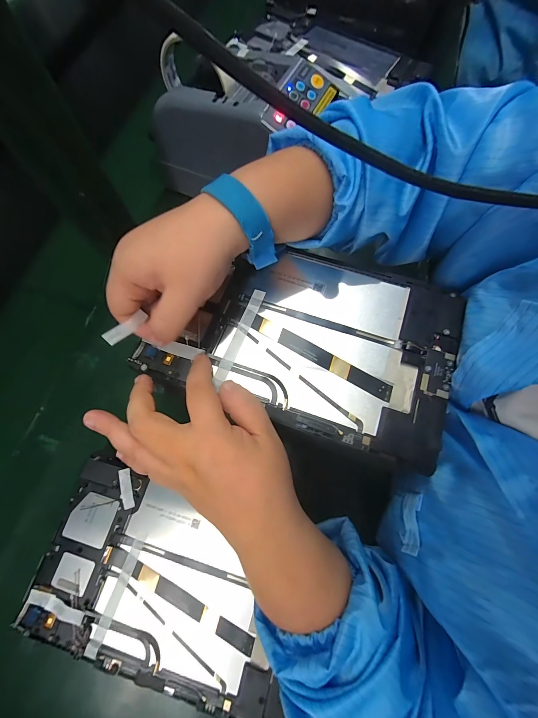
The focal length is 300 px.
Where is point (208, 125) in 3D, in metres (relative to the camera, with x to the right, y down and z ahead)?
(-0.064, -0.247, 0.314)

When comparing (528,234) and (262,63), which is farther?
(262,63)

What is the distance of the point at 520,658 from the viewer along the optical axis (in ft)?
0.467

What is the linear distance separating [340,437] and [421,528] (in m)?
0.085

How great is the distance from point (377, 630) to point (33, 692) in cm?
53.8

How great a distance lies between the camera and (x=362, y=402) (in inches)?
8.61

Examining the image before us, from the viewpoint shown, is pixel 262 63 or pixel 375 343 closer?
pixel 375 343

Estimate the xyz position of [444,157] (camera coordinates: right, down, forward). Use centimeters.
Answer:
(12.3, -14.1, 20.8)

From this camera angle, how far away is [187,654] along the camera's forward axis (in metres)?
0.242

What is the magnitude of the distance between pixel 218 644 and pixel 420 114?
0.443m

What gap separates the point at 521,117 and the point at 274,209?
0.163m

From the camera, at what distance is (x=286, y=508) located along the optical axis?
0.184m

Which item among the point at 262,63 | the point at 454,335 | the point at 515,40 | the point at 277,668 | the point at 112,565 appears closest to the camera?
the point at 277,668

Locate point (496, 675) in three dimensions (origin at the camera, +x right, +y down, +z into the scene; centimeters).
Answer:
(11.0, 15.3, 14.3)

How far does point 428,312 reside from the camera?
0.239 meters

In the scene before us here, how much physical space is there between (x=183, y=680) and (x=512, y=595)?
0.249 meters

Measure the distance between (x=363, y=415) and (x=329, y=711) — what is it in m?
0.168

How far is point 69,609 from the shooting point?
9.92 inches

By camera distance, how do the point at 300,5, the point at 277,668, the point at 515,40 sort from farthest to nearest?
the point at 515,40
the point at 300,5
the point at 277,668

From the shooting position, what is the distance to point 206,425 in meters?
0.187

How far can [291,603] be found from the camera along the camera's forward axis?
187 millimetres

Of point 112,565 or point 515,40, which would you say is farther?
point 515,40

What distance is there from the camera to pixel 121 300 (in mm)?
201
